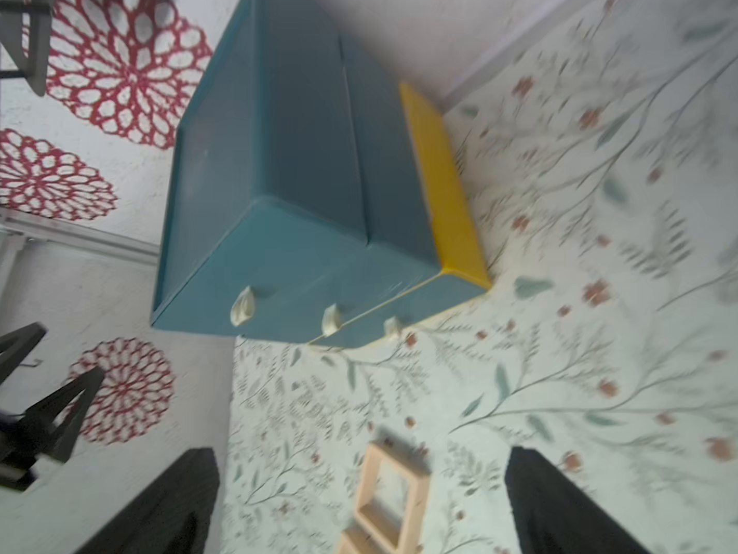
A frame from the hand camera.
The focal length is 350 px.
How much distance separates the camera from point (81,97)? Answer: 39.7 cm
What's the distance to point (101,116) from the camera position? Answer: 42.2 cm
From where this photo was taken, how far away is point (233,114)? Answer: 22.3 cm
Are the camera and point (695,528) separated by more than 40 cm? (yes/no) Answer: no
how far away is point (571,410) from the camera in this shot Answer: 25.3 cm
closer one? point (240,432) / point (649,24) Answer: point (649,24)
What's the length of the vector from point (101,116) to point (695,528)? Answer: 64.5 cm
